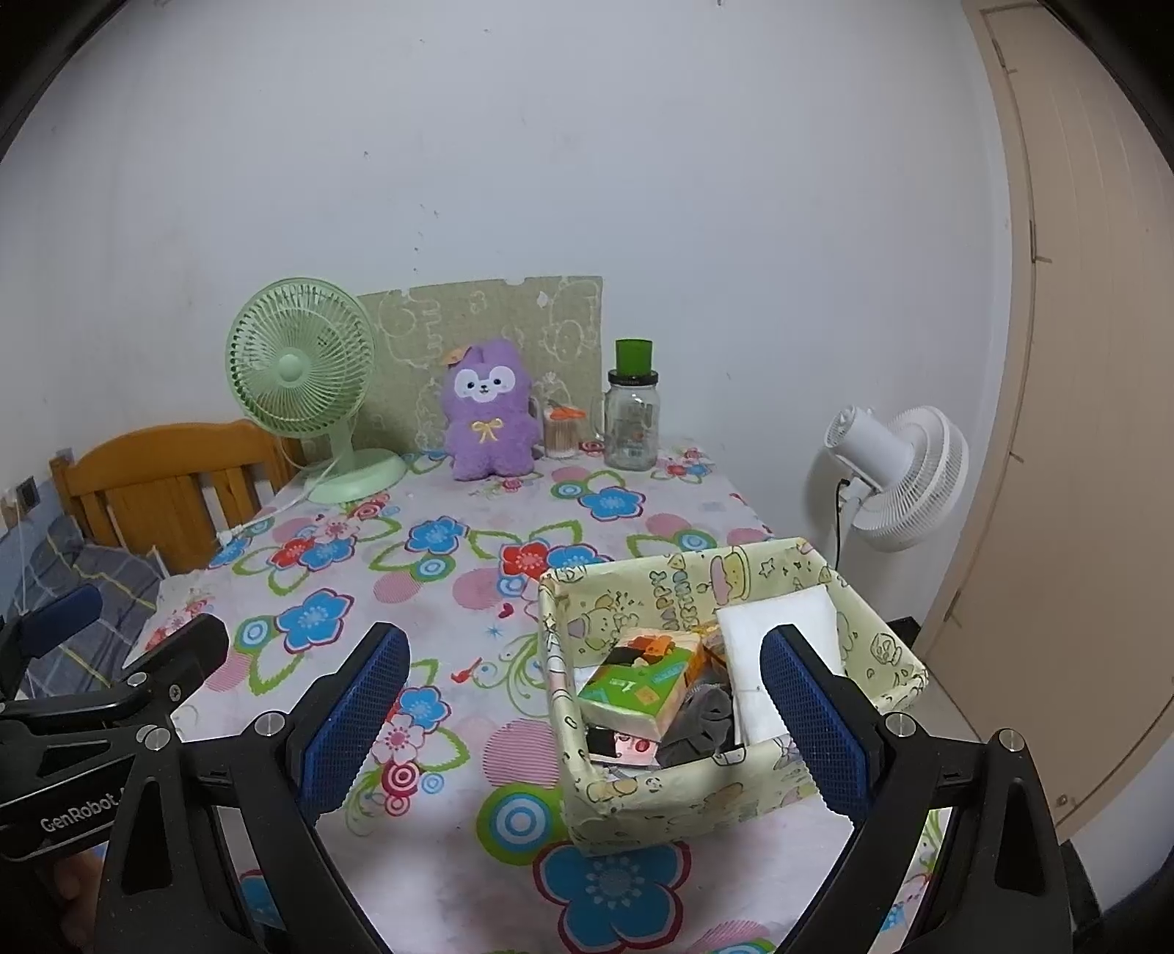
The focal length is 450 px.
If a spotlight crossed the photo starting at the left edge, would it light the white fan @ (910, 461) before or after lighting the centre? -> After.
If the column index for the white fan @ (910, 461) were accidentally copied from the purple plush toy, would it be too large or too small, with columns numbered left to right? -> Too small.
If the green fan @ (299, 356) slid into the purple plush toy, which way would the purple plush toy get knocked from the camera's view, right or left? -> Right.
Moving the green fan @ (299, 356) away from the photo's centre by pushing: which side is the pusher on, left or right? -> Right.
